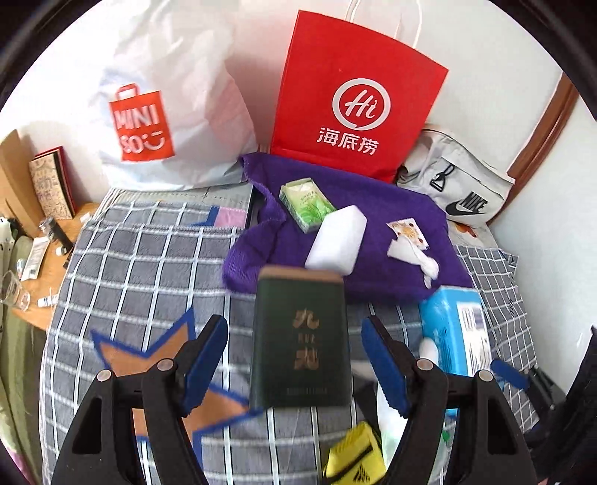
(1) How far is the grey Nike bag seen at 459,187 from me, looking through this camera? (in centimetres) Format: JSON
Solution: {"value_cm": 35.3}
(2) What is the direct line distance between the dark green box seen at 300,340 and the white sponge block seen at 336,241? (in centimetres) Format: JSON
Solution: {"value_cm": 11.9}
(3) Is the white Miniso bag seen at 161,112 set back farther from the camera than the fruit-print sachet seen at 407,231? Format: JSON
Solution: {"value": false}
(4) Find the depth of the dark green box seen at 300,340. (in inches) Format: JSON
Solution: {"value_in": 6.7}
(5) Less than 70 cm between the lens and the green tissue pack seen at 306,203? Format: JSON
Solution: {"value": true}
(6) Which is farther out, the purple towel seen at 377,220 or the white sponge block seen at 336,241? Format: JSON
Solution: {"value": "purple towel"}
